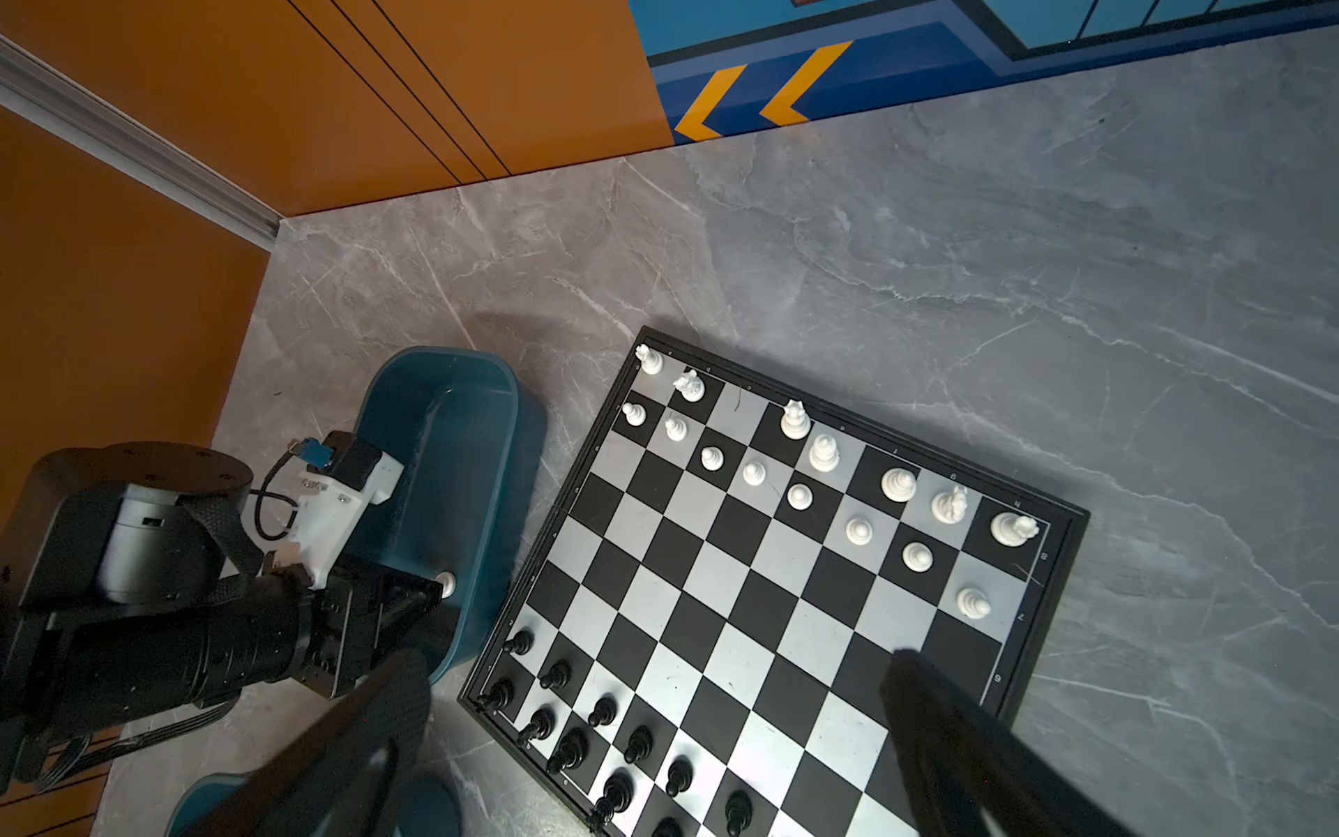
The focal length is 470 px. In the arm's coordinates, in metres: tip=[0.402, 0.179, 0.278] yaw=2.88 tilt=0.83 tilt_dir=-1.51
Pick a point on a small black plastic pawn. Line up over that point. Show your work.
Small black plastic pawn: at (555, 678)
Going straight down, the gripper lands at: (770, 596)
Error right in the picture ≈ -0.152 m
Error up in the picture ≈ -0.051 m
Picture right, in the arm's axes = (cos(yaw), sin(yaw)) = (cos(2.88), sin(2.88)) = (-0.966, 0.259)
Picture up, in the arm's axes = (-sin(yaw), cos(yaw)) = (-0.259, -0.966)
Move = error right · picture right + error up · picture up = -0.152 · (-0.966, 0.259) + (-0.051) · (-0.259, -0.966) = (0.160, 0.010) m
Target = tip + move = (0.402, 0.179) + (0.160, 0.010) = (0.562, 0.189) m
Length of the move = √(0.160² + 0.010²) = 0.160 m
Lined up already (within 0.02 m)? 0.160 ≥ 0.02, so no
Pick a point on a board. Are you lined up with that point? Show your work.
Board: at (708, 602)
Going straight down, the gripper lands at: (770, 596)
Error right in the picture ≈ -0.041 m
Error up in the picture ≈ -0.004 m
Picture right, in the arm's axes = (cos(yaw), sin(yaw)) = (cos(2.88), sin(2.88)) = (-0.966, 0.259)
Picture up, in the arm's axes = (-sin(yaw), cos(yaw)) = (-0.259, -0.966)
Move = error right · picture right + error up · picture up = -0.041 · (-0.966, 0.259) + (-0.004) · (-0.259, -0.966) = (0.041, -0.007) m
Target = tip + move = (0.402, 0.179) + (0.041, -0.007) = (0.443, 0.172) m
Length of the move = √(0.041² + (-0.007)²) = 0.042 m
Lined up (within 0.02 m)? 0.042 ≥ 0.02, so no
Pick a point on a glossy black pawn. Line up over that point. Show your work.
Glossy black pawn: at (639, 742)
Going straight down, the gripper lands at: (770, 596)
Error right in the picture ≈ -0.090 m
Error up in the picture ≈ -0.084 m
Picture right, in the arm's axes = (cos(yaw), sin(yaw)) = (cos(2.88), sin(2.88)) = (-0.966, 0.259)
Picture up, in the arm's axes = (-sin(yaw), cos(yaw)) = (-0.259, -0.966)
Move = error right · picture right + error up · picture up = -0.090 · (-0.966, 0.259) + (-0.084) · (-0.259, -0.966) = (0.109, 0.058) m
Target = tip + move = (0.402, 0.179) + (0.109, 0.058) = (0.511, 0.237) m
Length of the move = √(0.109² + 0.058²) = 0.123 m
Lined up already (within 0.02 m)? 0.123 ≥ 0.02, so no
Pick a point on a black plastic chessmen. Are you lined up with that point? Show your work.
Black plastic chessmen: at (681, 768)
Going straight down, the gripper lands at: (770, 596)
Error right in the picture ≈ -0.065 m
Error up in the picture ≈ -0.098 m
Picture right, in the arm's axes = (cos(yaw), sin(yaw)) = (cos(2.88), sin(2.88)) = (-0.966, 0.259)
Picture up, in the arm's axes = (-sin(yaw), cos(yaw)) = (-0.259, -0.966)
Move = error right · picture right + error up · picture up = -0.065 · (-0.966, 0.259) + (-0.098) · (-0.259, -0.966) = (0.088, 0.078) m
Target = tip + move = (0.402, 0.179) + (0.088, 0.078) = (0.490, 0.257) m
Length of the move = √(0.088² + 0.078²) = 0.118 m
Lined up (within 0.02 m)? 0.118 ≥ 0.02, so no
